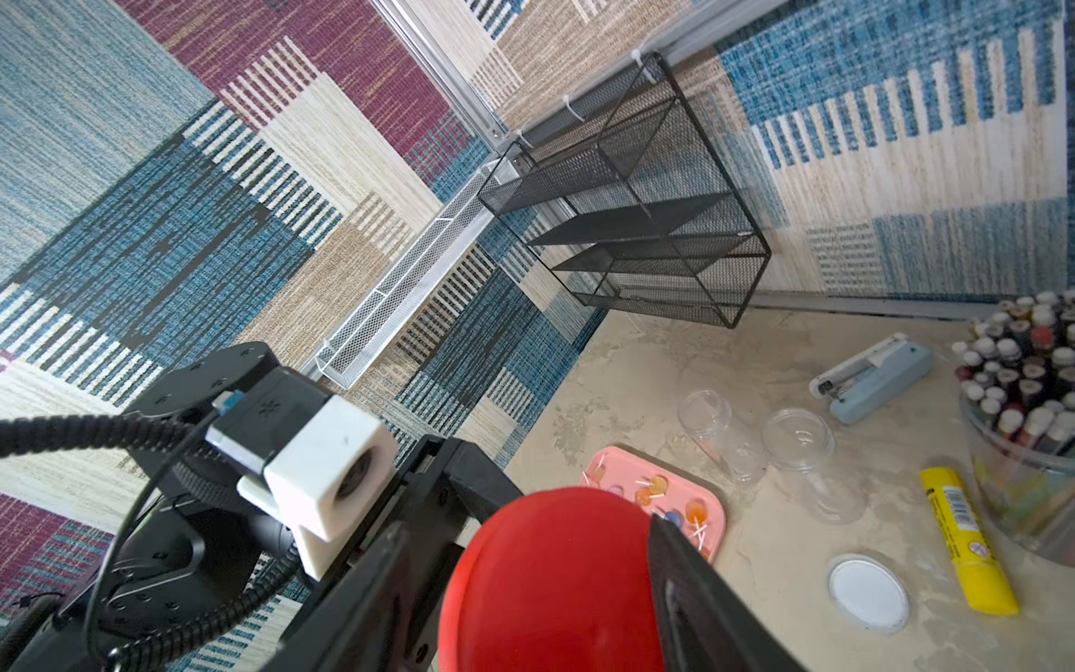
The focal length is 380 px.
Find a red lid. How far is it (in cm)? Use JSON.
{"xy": [546, 596], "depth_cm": 8.7}
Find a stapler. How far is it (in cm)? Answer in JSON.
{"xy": [871, 379], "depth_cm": 40.0}
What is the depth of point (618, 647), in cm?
8.4
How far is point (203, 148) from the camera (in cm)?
53.3
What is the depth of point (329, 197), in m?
0.62
